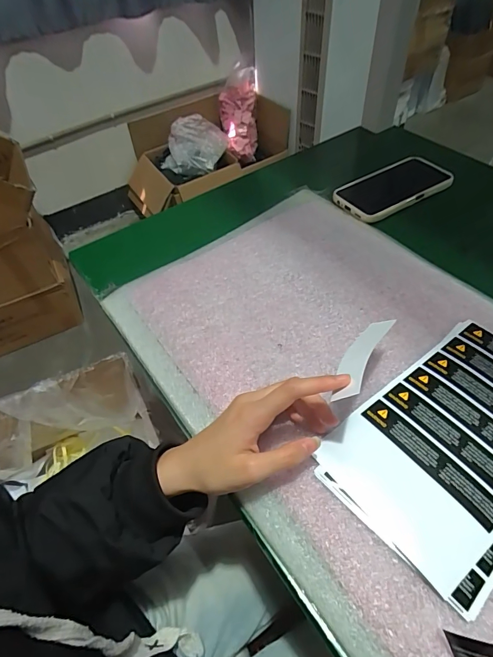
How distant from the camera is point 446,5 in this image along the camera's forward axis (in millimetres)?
1873

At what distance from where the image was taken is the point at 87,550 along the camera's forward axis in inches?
12.30

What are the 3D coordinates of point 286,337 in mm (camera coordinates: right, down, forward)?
(42, 9, 409)

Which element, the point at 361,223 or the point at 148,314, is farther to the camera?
the point at 361,223

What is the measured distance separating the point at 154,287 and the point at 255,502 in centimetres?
26.1

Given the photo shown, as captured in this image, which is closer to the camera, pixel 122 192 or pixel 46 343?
pixel 46 343

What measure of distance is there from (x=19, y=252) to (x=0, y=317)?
9.48 inches

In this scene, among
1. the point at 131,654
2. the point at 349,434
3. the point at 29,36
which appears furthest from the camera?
the point at 29,36

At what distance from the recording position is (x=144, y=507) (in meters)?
0.309

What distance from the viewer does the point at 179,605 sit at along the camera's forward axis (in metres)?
0.457

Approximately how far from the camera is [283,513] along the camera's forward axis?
30.3 cm

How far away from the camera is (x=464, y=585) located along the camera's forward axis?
263 mm

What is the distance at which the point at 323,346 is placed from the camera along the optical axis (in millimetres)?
400

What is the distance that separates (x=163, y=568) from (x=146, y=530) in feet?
0.691

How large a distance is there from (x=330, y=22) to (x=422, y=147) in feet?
3.516

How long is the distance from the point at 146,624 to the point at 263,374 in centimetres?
31.8

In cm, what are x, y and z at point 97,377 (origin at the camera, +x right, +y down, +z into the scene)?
(-33.1, 10.8, 87.9)

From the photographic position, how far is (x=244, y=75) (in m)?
1.715

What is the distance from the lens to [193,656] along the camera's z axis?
440 millimetres

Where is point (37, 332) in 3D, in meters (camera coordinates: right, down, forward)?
(-0.745, 0.014, 1.411)

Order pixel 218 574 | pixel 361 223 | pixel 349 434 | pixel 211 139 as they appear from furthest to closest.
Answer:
pixel 211 139 → pixel 361 223 → pixel 218 574 → pixel 349 434

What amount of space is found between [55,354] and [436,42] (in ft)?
7.587
